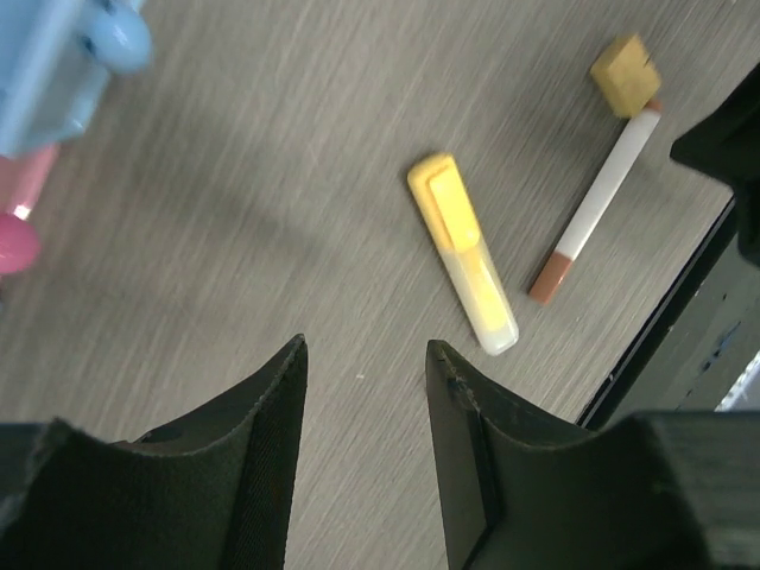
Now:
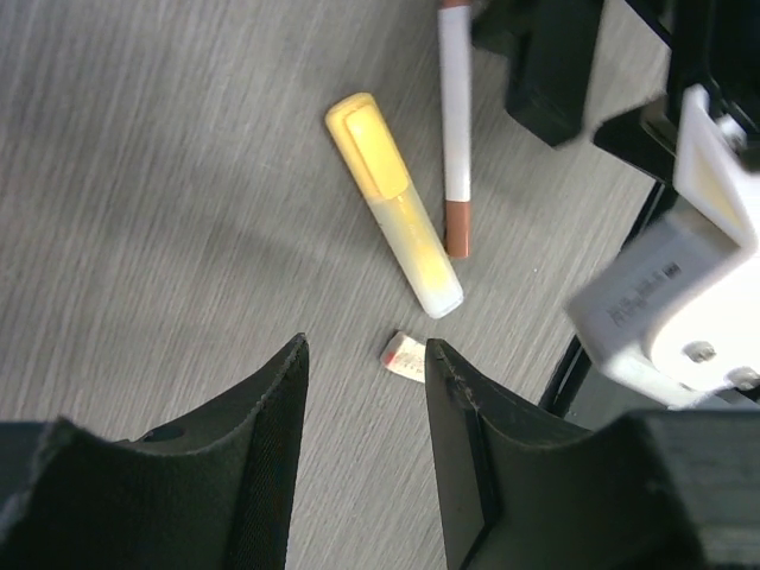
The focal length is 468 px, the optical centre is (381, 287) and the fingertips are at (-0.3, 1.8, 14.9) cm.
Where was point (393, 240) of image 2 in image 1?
[459, 285]
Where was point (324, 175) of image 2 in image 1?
[401, 223]
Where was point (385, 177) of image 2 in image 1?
[459, 234]
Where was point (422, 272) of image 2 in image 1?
[482, 315]
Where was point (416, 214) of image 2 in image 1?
[483, 266]
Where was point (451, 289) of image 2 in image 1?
[509, 330]
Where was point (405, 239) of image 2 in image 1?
[469, 286]
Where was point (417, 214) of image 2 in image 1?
[484, 266]
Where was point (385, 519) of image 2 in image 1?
[409, 536]
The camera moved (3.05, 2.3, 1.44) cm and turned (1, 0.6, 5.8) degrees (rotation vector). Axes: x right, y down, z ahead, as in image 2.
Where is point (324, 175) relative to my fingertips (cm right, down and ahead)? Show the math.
Same point in image 1: (401, 223)
Lens distortion: small
Corrected for the turn = (401, 223) rotated by (-1, -0.6, -5.8) degrees = (390, 230)
Parallax in x = 390 - 324 = 66 px
Pixels from centre = 390 - 381 = 9 px
Depth = (focal length × move right - pixels from centre × move ahead) / parallax = (468 × 3.05 - 9 × 1.44) / 66 = (1427.4 - 12.96) / 66 = 1414.44 / 66 = 21.4 cm
Right of the camera = (x - centre x) × depth / focal length = (324 - 381) × 21.4 / 468 = -2.6 cm
Down from the camera = (y - centre y) × depth / focal length = (175 - 287) × 21.4 / 468 = -5.1 cm
Offset = (right, down, depth) - fingertips = (-2.6, -5.1, 21.4) - (-0.3, 1.8, 14.9) = (-2.3, -6.9, 6.5) cm
Between the fingers? no
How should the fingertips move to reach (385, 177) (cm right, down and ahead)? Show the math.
Same point in image 1: (459, 234)
Lens distortion: small
Corrected for the turn = (459, 234) rotated by (-1, -0.6, -5.8) degrees = (449, 235)
Parallax in x = 449 - 385 = 64 px
Pixels from centre = 449 - 381 = 68 px
Depth = (focal length × move right - pixels from centre × move ahead) / parallax = (468 × 3.05 - 68 × 1.44) / 64 = (1427.4 - 97.92) / 64 = 1329.48 / 64 = 20.8 cm
Right of the camera = (x - centre x) × depth / focal length = (385 - 381) × 20.8 / 468 = 0.2 cm
Down from the camera = (y - centre y) × depth / focal length = (177 - 287) × 20.8 / 468 = -4.9 cm
Offset = (right, down, depth) - fingertips = (0.2, -4.9, 20.8) - (-0.3, 1.8, 14.9) = (0.5, -6.7, 5.9) cm
Between the fingers? no
